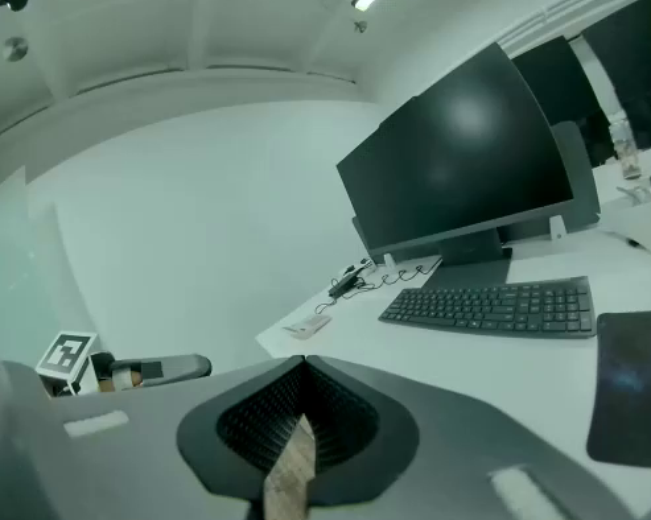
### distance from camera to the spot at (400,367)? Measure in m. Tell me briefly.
It's 0.302 m away.

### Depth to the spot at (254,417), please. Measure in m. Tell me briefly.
Its depth is about 0.064 m.

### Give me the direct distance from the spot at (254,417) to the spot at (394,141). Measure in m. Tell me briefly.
About 0.513 m apart.

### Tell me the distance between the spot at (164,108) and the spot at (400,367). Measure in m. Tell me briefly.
I get 2.120 m.

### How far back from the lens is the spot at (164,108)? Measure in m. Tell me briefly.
The spot at (164,108) sits about 1.079 m away.

